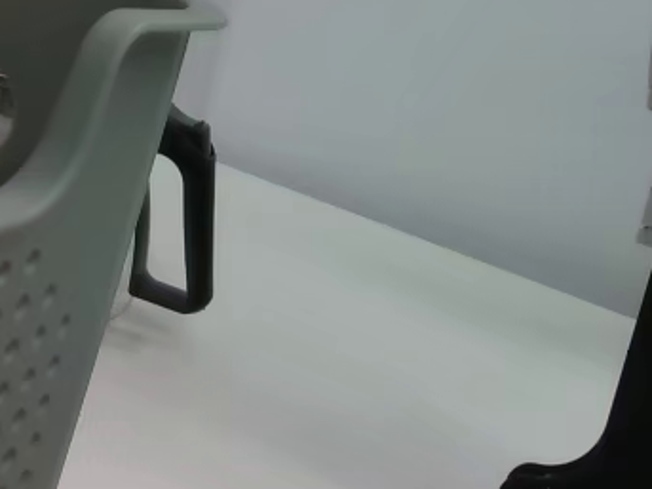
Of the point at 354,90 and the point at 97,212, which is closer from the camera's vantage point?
the point at 97,212

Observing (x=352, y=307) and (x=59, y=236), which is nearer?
(x=59, y=236)

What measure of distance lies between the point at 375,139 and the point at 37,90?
60.0cm

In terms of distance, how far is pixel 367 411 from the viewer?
1.837ft

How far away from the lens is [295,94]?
0.922m

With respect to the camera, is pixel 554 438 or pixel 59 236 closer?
pixel 59 236

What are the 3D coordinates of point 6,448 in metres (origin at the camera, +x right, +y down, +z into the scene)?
(-0.071, 0.045, 0.265)

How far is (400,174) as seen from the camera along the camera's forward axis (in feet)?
3.000

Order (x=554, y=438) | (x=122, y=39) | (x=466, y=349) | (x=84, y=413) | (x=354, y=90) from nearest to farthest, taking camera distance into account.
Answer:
(x=122, y=39) < (x=84, y=413) < (x=554, y=438) < (x=466, y=349) < (x=354, y=90)

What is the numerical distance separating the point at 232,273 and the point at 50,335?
16.77 inches

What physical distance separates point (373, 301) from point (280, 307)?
7.6 cm

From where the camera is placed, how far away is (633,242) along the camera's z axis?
2.889ft

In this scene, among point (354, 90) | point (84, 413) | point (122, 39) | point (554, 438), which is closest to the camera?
point (122, 39)

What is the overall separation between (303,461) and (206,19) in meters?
0.276

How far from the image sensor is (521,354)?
69.7cm

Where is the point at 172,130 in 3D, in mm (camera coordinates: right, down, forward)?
(-69, -51, 520)

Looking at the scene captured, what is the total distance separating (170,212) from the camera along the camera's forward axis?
0.741m

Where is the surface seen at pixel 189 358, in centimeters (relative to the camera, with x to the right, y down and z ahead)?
(-6.5, 5.5, 56.0)

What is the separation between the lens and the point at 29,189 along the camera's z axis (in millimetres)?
224

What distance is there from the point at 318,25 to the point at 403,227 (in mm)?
174

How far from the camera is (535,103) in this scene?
874mm

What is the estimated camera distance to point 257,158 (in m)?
0.943

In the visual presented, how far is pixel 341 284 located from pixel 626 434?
1.387 ft
